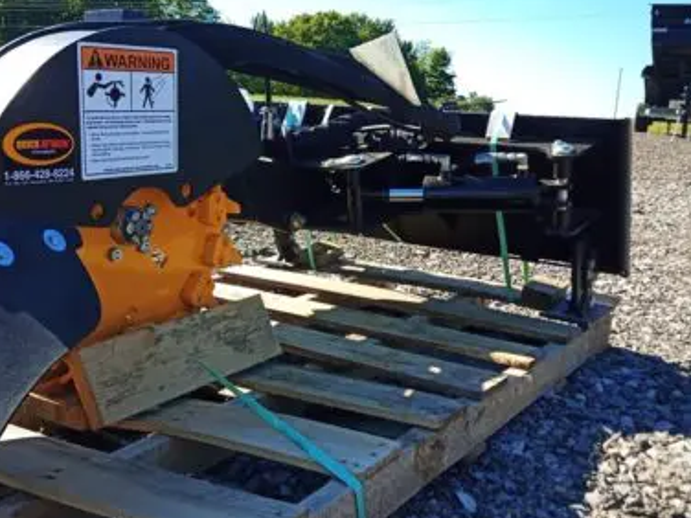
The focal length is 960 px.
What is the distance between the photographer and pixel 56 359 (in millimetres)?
2314

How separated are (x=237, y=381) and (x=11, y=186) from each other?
121 cm

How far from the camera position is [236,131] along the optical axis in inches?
126

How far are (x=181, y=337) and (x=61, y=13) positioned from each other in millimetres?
63165

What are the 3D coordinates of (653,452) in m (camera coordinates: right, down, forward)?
(1.12, 0.71, 3.54)

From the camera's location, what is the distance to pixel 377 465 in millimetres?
2751

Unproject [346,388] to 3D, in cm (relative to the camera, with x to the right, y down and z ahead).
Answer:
(0, 46, 341)

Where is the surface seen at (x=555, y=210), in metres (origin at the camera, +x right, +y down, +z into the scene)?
(0.88, -0.20, 4.05)

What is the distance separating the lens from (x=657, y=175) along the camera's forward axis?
40.8 ft

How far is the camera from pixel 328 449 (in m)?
2.83

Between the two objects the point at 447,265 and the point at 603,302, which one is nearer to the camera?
the point at 603,302

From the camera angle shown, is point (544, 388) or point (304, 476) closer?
point (304, 476)

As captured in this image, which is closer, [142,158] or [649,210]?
[142,158]

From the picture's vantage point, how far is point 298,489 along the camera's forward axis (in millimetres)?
3151

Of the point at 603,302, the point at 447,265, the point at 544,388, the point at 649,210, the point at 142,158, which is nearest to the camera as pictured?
the point at 142,158

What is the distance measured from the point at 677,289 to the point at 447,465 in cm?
341

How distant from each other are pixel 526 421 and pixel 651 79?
18235 millimetres

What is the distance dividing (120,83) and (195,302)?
2.67ft

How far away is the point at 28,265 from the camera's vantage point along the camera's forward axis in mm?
2497

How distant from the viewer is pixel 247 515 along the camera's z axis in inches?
93.7

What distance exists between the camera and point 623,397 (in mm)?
4103

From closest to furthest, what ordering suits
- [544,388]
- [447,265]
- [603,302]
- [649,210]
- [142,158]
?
[142,158]
[544,388]
[603,302]
[447,265]
[649,210]

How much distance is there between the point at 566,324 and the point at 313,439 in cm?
190
